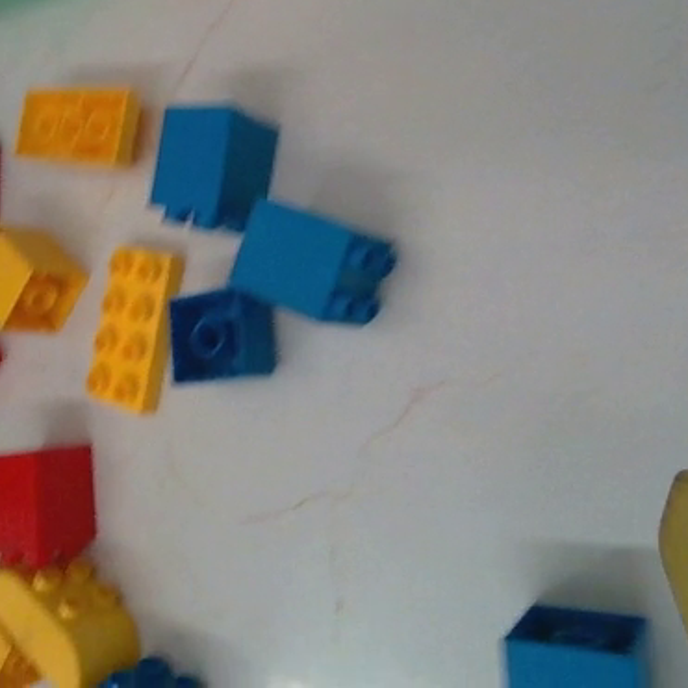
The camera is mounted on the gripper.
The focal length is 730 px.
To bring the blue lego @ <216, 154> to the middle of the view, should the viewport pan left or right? Left
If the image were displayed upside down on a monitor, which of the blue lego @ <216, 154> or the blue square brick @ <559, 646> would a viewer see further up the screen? The blue square brick
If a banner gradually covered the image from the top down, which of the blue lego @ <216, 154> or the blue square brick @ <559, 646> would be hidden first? The blue lego
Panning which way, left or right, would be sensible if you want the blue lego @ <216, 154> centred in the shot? Left
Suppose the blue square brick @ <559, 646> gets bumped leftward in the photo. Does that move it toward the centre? Yes
